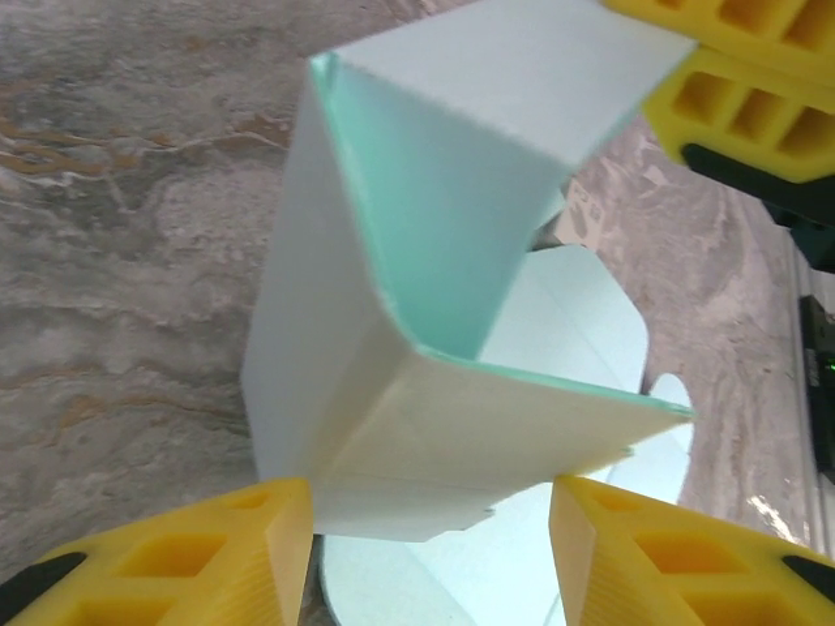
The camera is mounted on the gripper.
To face the paper box at (431, 222) head-on, the arm should shift in its camera frame up.
From the lens, the paper box at (431, 222) is about 68 millimetres away.
